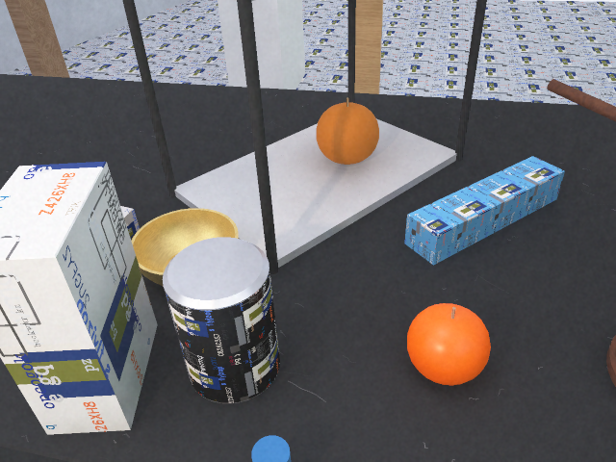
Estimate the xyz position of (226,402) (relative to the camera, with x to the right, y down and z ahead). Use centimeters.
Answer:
(-6.2, 13.0, 40.2)

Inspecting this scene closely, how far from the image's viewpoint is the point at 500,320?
463 millimetres

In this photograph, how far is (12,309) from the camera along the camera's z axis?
1.027 ft

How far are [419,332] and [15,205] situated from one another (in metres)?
0.288

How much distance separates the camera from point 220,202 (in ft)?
1.998

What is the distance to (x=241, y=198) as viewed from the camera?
614mm

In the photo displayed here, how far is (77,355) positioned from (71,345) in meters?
0.010

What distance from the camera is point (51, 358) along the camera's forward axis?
34.1 cm

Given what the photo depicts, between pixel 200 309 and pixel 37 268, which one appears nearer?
pixel 37 268

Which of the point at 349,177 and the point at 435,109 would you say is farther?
the point at 435,109

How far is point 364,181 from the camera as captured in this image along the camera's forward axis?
63.2 centimetres

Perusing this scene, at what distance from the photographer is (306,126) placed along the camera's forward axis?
0.775 metres

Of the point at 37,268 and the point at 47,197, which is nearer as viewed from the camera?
the point at 37,268

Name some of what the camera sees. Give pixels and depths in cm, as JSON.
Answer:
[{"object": "can", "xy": [224, 318], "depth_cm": 34.7}, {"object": "box", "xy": [72, 298], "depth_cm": 31.0}]

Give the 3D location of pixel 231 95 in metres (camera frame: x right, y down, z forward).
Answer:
(-0.126, -0.223, 0.876)

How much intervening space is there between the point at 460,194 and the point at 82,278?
379 mm

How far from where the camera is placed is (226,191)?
0.628 meters

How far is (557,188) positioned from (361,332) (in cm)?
29.8
